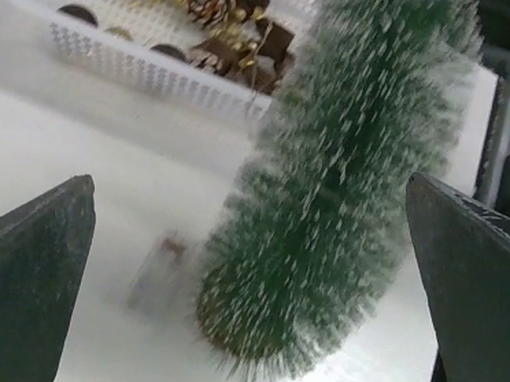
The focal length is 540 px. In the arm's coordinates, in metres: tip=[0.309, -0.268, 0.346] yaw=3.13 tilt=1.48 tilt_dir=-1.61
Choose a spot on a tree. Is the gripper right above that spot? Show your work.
Tree: at (303, 253)
Going straight down, the gripper lands at: (130, 375)
Gap right in the image ≈ 0.067 m
Gap up in the image ≈ 0.032 m
Image right, in the arm's axes = (cos(yaw), sin(yaw)) = (cos(3.13), sin(3.13)) = (-1.000, 0.012)
Image up, in the arm's axes = (-sin(yaw), cos(yaw)) = (-0.012, -1.000)
Move = gap right × image right + gap up × image up = 0.067 × (-1.000, 0.012) + 0.032 × (-0.012, -1.000) = (-0.067, -0.031) m
Target = tip + move = (0.309, -0.268) + (-0.067, -0.031) = (0.242, -0.299) m
Distance to move = √((-0.067)² + (-0.031)²) = 0.074 m
Lined up (within 0.02 m)? 0.074 ≥ 0.02, so no
